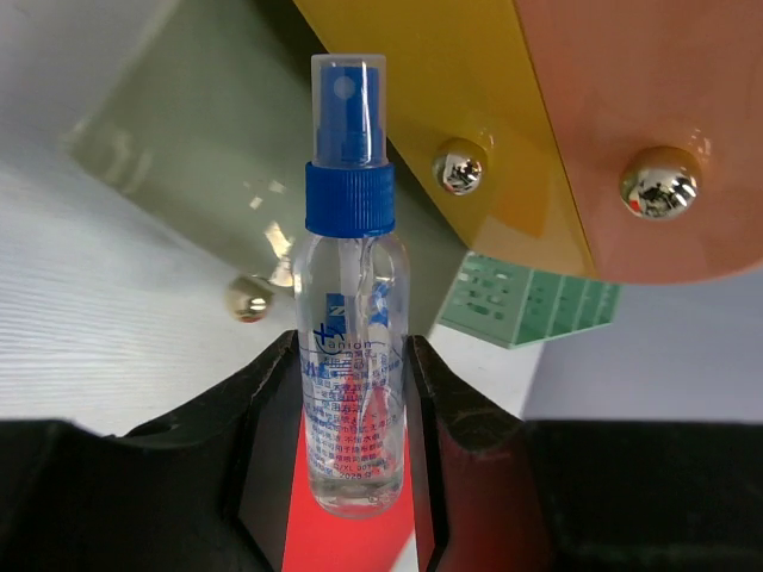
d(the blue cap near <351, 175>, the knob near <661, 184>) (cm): 10
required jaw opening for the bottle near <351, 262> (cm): 3
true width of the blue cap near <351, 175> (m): 0.02
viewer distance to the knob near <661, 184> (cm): 14
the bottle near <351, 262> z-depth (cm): 12
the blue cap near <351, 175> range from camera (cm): 11
